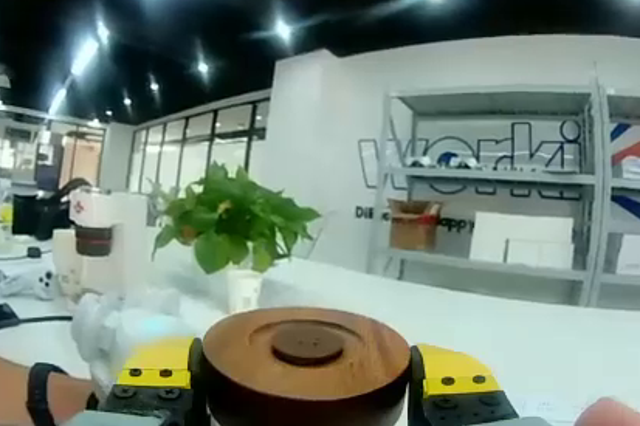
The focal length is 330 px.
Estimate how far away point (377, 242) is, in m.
2.281
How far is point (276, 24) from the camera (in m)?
3.147
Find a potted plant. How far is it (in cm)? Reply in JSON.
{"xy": [231, 228], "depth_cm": 66.5}
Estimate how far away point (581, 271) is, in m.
1.347
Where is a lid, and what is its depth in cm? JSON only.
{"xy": [306, 349], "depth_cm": 9.7}
